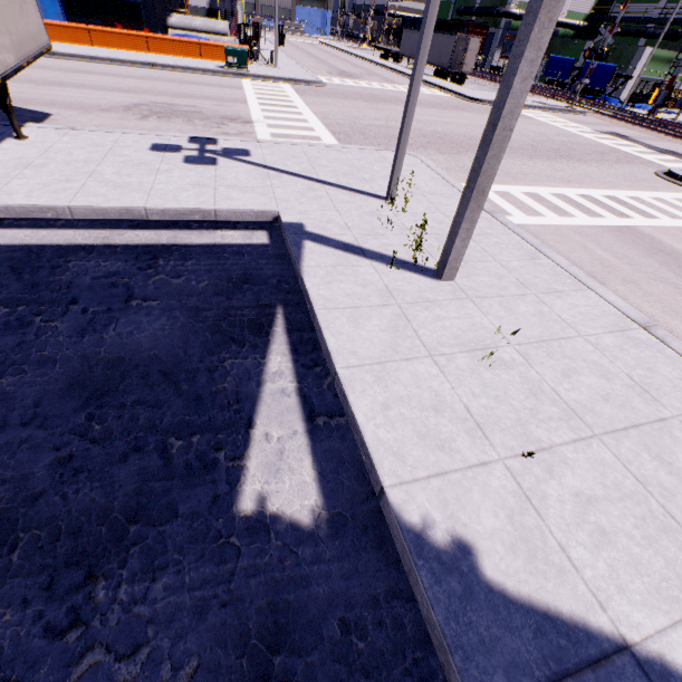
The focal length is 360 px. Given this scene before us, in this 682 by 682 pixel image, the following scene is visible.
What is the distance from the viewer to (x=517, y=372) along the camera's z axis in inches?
178

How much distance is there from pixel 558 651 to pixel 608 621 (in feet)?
1.65

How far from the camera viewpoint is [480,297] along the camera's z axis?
5721mm

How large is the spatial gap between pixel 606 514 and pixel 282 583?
300 cm

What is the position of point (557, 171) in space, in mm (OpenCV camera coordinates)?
(8269, -6511, 13750)

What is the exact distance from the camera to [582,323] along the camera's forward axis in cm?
554

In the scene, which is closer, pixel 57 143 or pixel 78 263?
pixel 78 263

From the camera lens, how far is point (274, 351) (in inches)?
208

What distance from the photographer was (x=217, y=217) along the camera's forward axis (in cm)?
707

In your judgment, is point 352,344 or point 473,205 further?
point 473,205

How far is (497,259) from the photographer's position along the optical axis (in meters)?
6.81

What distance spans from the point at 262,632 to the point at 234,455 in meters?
1.65

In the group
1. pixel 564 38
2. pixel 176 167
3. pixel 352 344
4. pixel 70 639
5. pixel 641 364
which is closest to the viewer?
pixel 70 639

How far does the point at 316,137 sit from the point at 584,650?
14.6m

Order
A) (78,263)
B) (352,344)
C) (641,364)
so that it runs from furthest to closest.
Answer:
(78,263)
(641,364)
(352,344)

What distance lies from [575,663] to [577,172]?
16385 mm

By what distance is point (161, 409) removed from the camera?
4365mm

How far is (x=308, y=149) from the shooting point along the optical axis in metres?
10.9

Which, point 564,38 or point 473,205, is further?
point 564,38

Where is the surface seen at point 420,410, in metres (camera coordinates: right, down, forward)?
(0.85, 0.74, 3.86)

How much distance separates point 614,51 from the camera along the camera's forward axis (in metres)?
42.9

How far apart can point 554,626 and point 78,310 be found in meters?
6.55

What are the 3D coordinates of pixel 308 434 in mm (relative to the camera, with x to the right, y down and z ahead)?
(-406, 1153, 4422)
